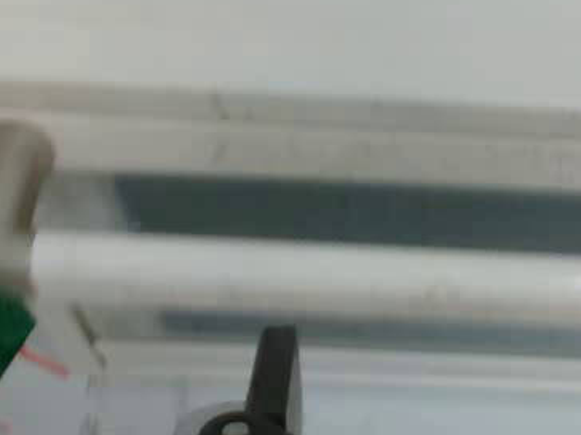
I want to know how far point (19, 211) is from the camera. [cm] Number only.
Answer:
30.2
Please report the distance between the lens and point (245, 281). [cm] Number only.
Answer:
29.3
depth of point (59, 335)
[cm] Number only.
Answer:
50.7
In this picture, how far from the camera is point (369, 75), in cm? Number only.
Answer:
29.4
